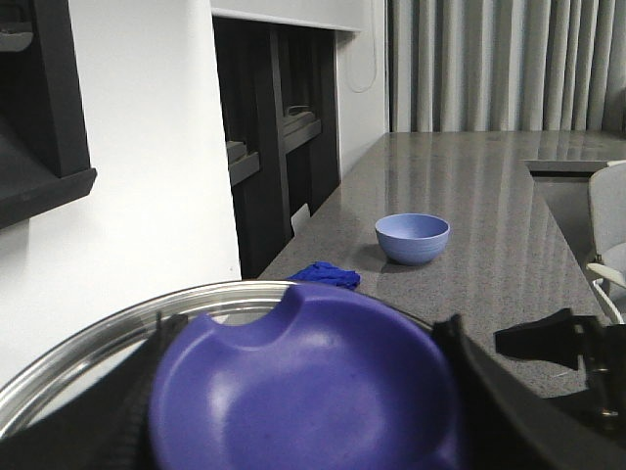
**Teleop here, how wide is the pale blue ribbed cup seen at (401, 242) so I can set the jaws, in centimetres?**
13.2

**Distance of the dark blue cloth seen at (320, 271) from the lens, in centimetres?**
87.4

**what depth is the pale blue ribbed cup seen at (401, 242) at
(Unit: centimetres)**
91.2

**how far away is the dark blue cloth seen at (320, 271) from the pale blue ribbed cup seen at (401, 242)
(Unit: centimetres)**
16.7

